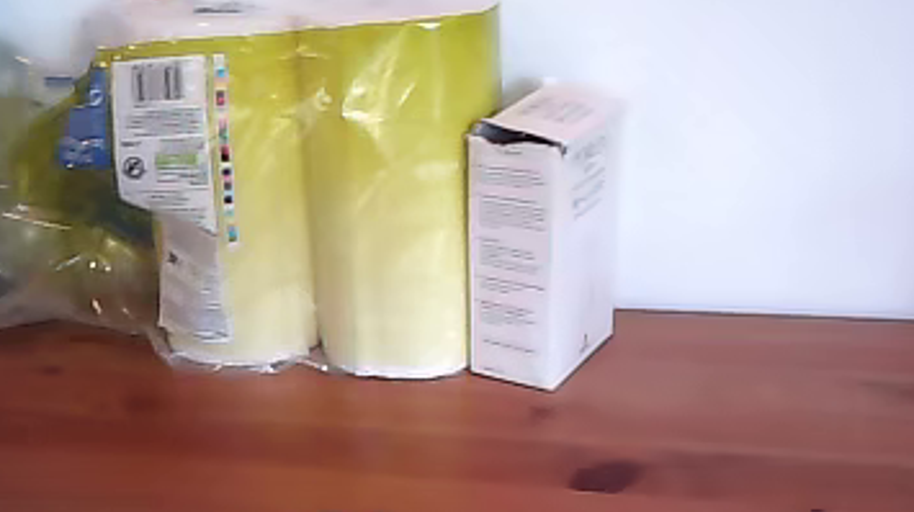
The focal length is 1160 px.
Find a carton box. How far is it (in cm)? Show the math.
Location: (541, 155)
Edges: (544, 88), (544, 387)
Apparent span = 387 - 88 = 299 px
Actual span ~ 17.4 cm
Depth = focal length * actual span / apparent span = 1160 * 17.4 / 299 = 67.5 cm
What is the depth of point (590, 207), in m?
0.666
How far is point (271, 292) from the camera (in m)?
0.696
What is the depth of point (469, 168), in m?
0.648
